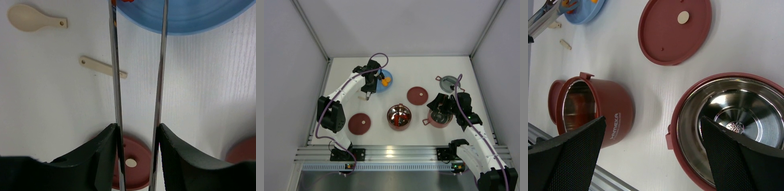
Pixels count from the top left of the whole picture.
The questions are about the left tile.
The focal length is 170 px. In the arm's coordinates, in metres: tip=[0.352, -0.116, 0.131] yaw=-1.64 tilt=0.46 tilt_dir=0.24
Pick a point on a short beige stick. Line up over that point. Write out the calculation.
Short beige stick: at (103, 67)
Spot straight below the gripper: (149, 85)
Gap right in the image ≈ -0.067 m
Gap up in the image ≈ 0.026 m
Image right, in the arm's axes = (cos(yaw), sin(yaw)) = (cos(-1.64), sin(-1.64)) = (-0.069, -0.998)
Image up, in the arm's axes = (-sin(yaw), cos(yaw)) = (0.998, -0.069)
Move = gap right × image right + gap up × image up = -0.067 × (-0.069, -0.998) + 0.026 × (0.998, -0.069) = (0.031, 0.065) m
Target = tip + move = (0.352, -0.116) + (0.031, 0.065) = (0.383, -0.051) m
Length of the move = √(0.031² + 0.065²) = 0.072 m
Already lined up (within 0.02 m)? 0.072 ≥ 0.02, so no
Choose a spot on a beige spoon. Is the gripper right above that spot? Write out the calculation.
Beige spoon: at (32, 18)
Spot straight below the gripper: (149, 85)
Gap right in the image ≈ -0.157 m
Gap up in the image ≈ 0.091 m
Image right, in the arm's axes = (cos(yaw), sin(yaw)) = (cos(-1.64), sin(-1.64)) = (-0.069, -0.998)
Image up, in the arm's axes = (-sin(yaw), cos(yaw)) = (0.998, -0.069)
Move = gap right × image right + gap up × image up = -0.157 × (-0.069, -0.998) + 0.091 × (0.998, -0.069) = (0.102, 0.150) m
Target = tip + move = (0.352, -0.116) + (0.102, 0.150) = (0.454, 0.034) m
Length of the move = √(0.102² + 0.150²) = 0.181 m
Lined up (within 0.02 m)? 0.181 ≥ 0.02, so no
